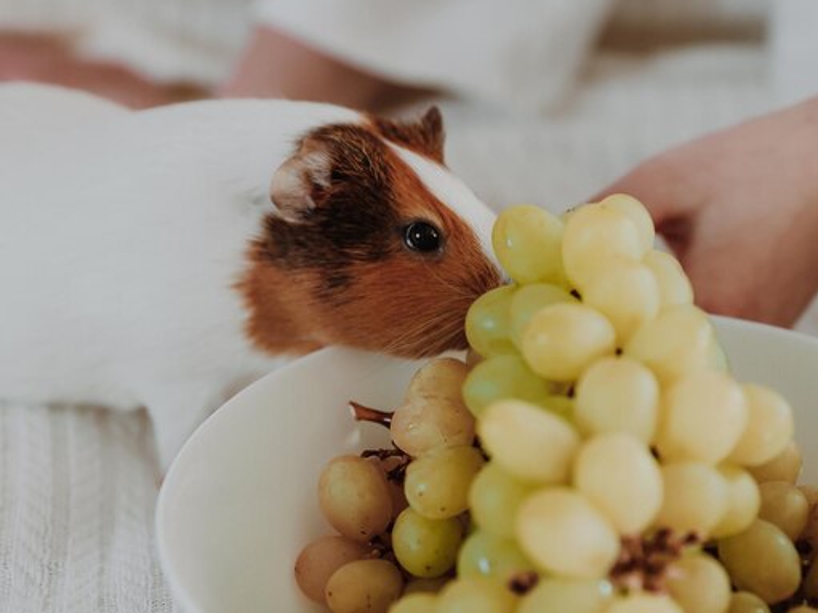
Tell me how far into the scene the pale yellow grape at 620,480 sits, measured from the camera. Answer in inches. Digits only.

14

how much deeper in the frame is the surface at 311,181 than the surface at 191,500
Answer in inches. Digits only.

3

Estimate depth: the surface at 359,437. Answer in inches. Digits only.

20

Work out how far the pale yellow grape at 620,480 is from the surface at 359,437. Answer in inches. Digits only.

6

